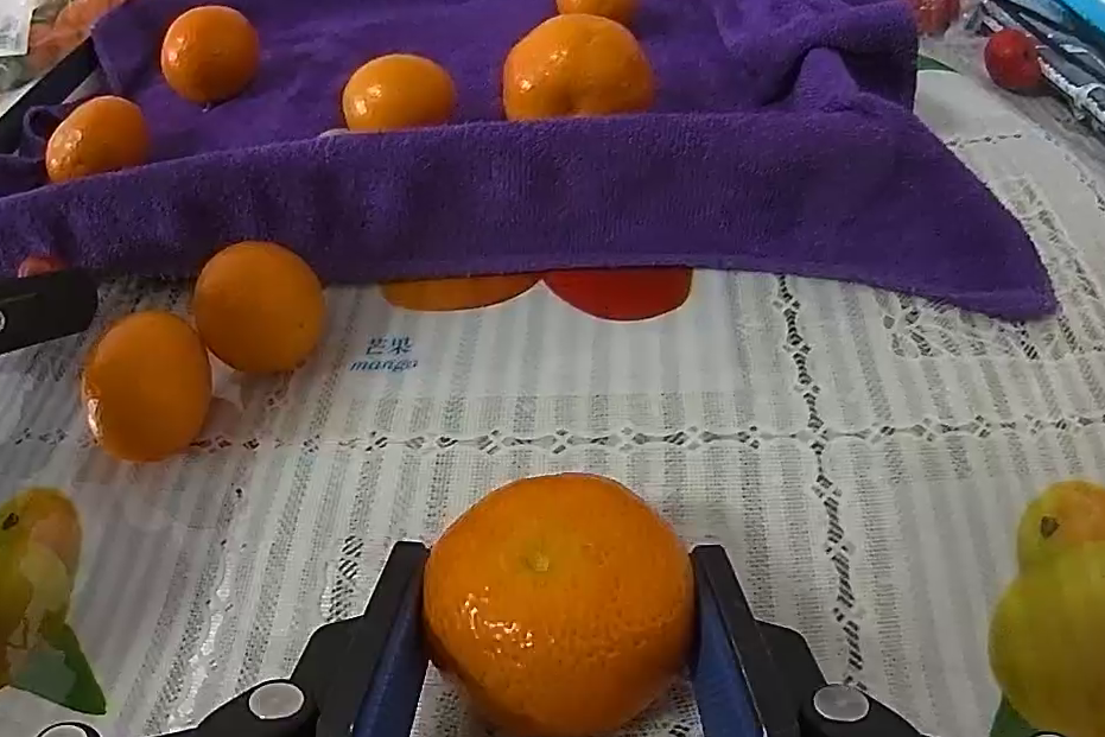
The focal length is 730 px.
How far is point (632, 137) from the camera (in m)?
0.163
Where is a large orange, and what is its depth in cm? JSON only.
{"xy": [560, 590], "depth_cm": 9.8}
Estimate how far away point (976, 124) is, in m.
0.223
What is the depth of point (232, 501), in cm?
14.8
